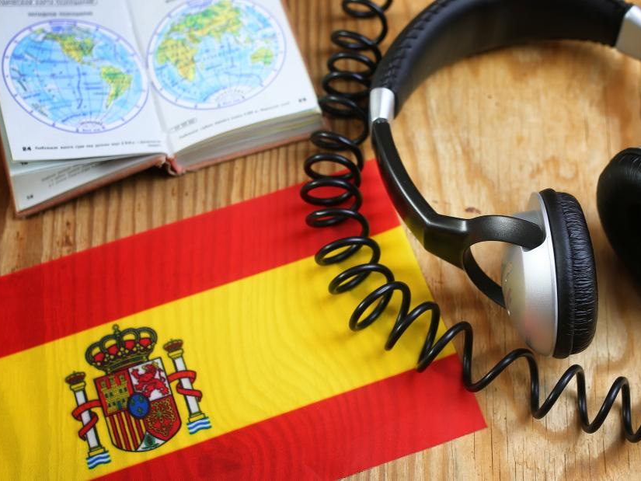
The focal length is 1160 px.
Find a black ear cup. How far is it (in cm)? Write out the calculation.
Pixel: (573, 274)
Endpoints: (566, 194), (579, 351)
Size in pixels = √((579 - 566)² + (351 - 194)²) = 158 px
Actual size ≈ 7.4 cm
Distance from the camera = focal length × actual size / size in pixels = 1160 × 7.4 / 158 = 54.3 cm
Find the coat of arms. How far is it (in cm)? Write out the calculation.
Pixel: (134, 395)
Endpoints: (92, 468), (171, 340)
Size in pixels = √((171 - 92)² + (468 - 340)²) = 150 px
Actual size ≈ 7.8 cm
Distance from the camera = focal length × actual size / size in pixels = 1160 × 7.8 / 150 = 60.3 cm
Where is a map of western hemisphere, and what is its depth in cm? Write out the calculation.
Pixel: (74, 76)
Endpoints: (4, 54), (146, 98)
Size in pixels = √((146 - 4)² + (98 - 54)²) = 149 px
Actual size ≈ 8.4 cm
Distance from the camera = focal length × actual size / size in pixels = 1160 × 8.4 / 149 = 65.4 cm
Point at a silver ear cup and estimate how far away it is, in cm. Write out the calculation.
Pixel: (533, 284)
Endpoints: (531, 196), (534, 350)
Size in pixels = √((534 - 531)² + (350 - 196)²) = 154 px
Actual size ≈ 7.3 cm
Distance from the camera = focal length × actual size / size in pixels = 1160 × 7.3 / 154 = 55.0 cm
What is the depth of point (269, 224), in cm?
64.6
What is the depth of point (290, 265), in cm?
63.3
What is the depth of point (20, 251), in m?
0.64
